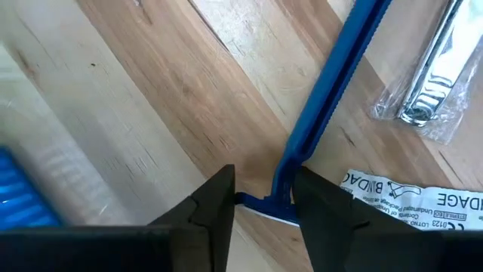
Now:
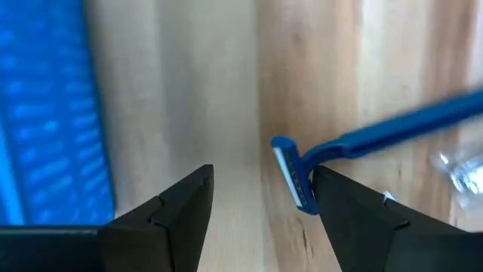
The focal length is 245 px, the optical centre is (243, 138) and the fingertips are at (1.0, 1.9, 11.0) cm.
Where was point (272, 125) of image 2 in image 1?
[209, 164]
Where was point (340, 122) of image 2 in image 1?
[272, 135]
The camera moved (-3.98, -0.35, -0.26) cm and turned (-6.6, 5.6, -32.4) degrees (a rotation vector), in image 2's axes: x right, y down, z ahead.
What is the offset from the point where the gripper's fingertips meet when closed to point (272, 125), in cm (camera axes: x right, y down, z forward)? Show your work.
Same point in image 1: (209, 164)
Lens distortion: small
Without the rotation = (209, 164) rotated by (6.6, -5.6, 32.4) degrees = (184, 108)
Parallax in x = 184 - 272 = -88 px
Pixels from centre = 184 - 243 = -59 px
Depth = (focal length * move right - pixels from centre * move ahead) / parallax = (245 * (-3.98) - (-59) * (-0.26)) / (-88) = (-975.1 - 15.34) / (-88) = -990.44 / (-88) = 11.3 cm
Right of the camera = (x - centre x) * depth / focal length = (272 - 243) * 11.3 / 245 = 1.3 cm
Down from the camera = (y - centre y) * depth / focal length = (125 - 138) * 11.3 / 245 = -0.6 cm
Offset = (right, down, depth) - fingertips = (1.3, -0.6, 11.3) - (1.0, 1.9, 11.0) = (0.3, -2.5, 0.3) cm
Between the fingers? no
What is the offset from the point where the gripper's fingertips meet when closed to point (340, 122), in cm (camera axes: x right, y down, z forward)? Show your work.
Same point in image 1: (272, 135)
Lens distortion: small
Without the rotation = (272, 135) rotated by (6.6, -5.6, 32.4) degrees = (254, 118)
Parallax in x = 254 - 340 = -86 px
Pixels from centre = 254 - 243 = 11 px
Depth = (focal length * move right - pixels from centre * move ahead) / parallax = (245 * (-3.98) - 11 * (-0.26)) / (-86) = (-975.1 - (-2.86)) / (-86) = -972.24 / (-86) = 11.3 cm
Right of the camera = (x - centre x) * depth / focal length = (340 - 243) * 11.3 / 245 = 4.5 cm
Down from the camera = (y - centre y) * depth / focal length = (122 - 138) * 11.3 / 245 = -0.7 cm
Offset = (right, down, depth) - fingertips = (4.5, -0.7, 11.3) - (1.0, 1.9, 11.0) = (3.5, -2.6, 0.3) cm
Between the fingers? no
